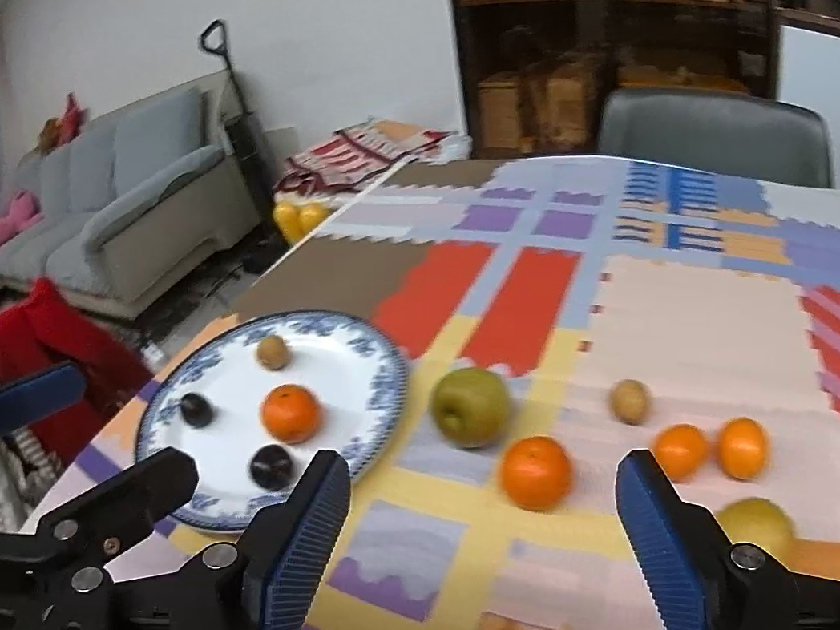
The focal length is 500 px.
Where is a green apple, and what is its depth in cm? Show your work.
Position in the image: (473, 400)
Edges: (430, 408), (511, 408)
Size in the image = 511 - 430 = 81 px
Real size ~ 4.8 cm
Depth = focal length * real size / size in the image = 500 * 4.8 / 81 = 29.6 cm
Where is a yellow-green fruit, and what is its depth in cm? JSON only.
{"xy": [753, 519], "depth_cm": 18.8}
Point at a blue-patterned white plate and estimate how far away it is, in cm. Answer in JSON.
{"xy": [357, 374], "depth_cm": 35.3}
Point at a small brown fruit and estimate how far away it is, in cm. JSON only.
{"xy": [628, 396], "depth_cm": 29.3}
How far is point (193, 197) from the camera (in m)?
1.719
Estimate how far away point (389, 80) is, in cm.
160.9
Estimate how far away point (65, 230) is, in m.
1.966
